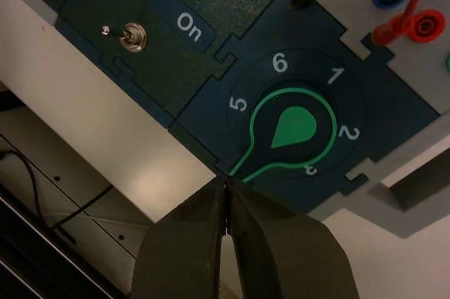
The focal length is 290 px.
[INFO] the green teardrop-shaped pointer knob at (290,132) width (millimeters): 19
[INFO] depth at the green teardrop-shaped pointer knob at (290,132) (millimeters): 142
